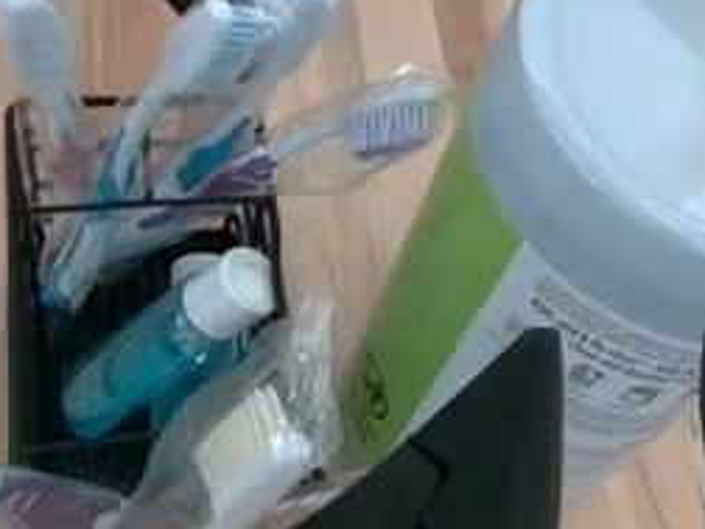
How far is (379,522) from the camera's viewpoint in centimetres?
6.4

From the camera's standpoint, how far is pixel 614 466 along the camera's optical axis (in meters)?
0.28

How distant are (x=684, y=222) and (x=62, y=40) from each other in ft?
0.46

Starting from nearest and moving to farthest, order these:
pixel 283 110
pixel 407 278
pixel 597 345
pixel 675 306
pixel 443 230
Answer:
pixel 675 306
pixel 597 345
pixel 443 230
pixel 407 278
pixel 283 110

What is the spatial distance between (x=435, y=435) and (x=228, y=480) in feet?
0.35

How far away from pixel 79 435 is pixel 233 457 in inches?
6.95

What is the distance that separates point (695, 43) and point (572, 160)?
5.3cm

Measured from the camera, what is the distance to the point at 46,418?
1.110ft

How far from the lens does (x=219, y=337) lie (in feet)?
0.96

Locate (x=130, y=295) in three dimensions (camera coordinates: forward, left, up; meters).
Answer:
(0.348, 0.076, -0.010)

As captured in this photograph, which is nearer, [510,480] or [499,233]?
[510,480]

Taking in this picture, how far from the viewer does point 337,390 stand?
1.251 feet

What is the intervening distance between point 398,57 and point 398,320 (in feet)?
0.74

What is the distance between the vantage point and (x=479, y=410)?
0.08 metres

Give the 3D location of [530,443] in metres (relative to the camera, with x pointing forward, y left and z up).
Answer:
(0.074, -0.015, -0.015)

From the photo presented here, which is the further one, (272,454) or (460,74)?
(460,74)

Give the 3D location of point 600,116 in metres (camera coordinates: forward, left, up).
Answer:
(0.186, -0.053, 0.032)

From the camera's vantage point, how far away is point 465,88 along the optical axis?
1.557 ft

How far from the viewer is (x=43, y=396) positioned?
0.34 m

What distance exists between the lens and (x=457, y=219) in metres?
0.23

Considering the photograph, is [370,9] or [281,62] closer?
[281,62]

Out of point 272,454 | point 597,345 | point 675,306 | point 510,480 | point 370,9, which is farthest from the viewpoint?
point 370,9

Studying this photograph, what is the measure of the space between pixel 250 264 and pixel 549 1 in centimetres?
12.9
